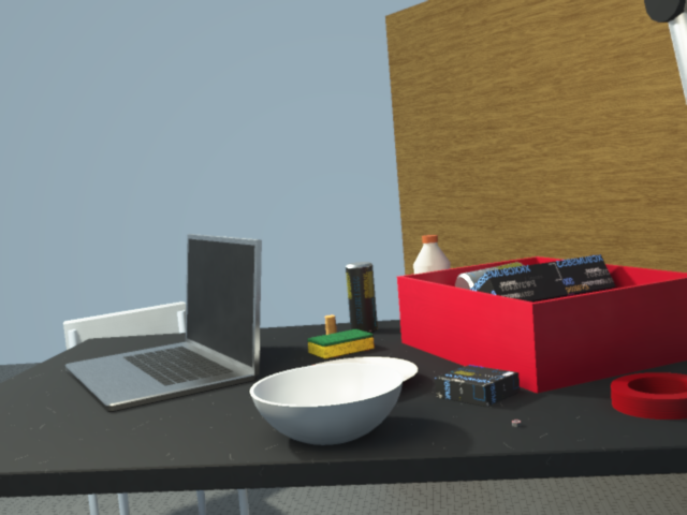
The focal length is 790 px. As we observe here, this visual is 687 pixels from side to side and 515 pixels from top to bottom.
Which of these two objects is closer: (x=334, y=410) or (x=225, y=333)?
(x=334, y=410)

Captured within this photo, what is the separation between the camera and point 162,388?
3.874 ft

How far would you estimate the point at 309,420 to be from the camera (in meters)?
0.863

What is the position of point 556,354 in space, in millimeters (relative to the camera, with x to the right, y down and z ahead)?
(284, 129, 1048)

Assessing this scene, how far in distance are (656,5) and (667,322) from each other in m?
0.433

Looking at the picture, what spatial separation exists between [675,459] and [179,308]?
2.184 m

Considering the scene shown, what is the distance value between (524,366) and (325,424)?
1.085 feet

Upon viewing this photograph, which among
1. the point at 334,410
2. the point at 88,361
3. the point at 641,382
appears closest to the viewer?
the point at 334,410

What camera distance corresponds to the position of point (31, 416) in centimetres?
113.4

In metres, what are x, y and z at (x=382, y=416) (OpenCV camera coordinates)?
(0.045, 0.183, 0.902)

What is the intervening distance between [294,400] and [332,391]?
5.2 cm

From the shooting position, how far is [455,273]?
1.434 m

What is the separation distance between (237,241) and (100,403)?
329mm

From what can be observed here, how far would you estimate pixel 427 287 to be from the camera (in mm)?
1292

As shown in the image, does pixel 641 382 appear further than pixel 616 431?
Yes

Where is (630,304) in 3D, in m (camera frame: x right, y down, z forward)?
(0.398, 0.065, 1.090)

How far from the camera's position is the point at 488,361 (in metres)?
1.143

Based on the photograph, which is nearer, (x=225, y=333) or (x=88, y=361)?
(x=225, y=333)

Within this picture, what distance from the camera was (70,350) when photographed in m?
1.597

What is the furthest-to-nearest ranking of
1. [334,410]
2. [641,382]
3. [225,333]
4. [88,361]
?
[88,361] > [225,333] > [641,382] > [334,410]

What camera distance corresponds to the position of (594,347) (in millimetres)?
1071

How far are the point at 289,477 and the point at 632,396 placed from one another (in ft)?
1.339

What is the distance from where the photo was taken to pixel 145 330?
273.1cm
